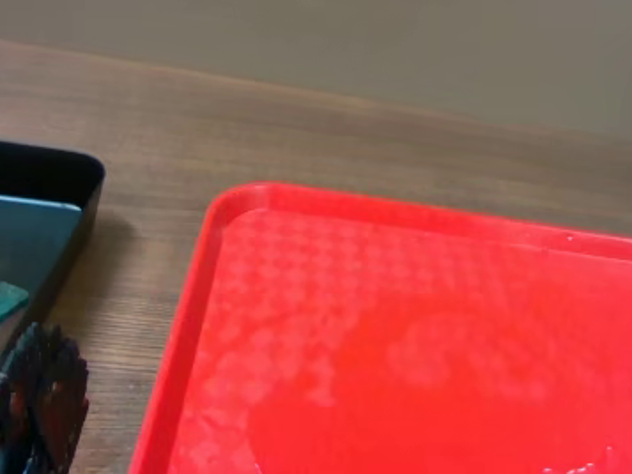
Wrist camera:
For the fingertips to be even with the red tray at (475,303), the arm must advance 8.9 inches.
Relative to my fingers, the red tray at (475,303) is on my right.
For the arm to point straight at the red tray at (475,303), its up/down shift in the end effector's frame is 7.0 inches down.
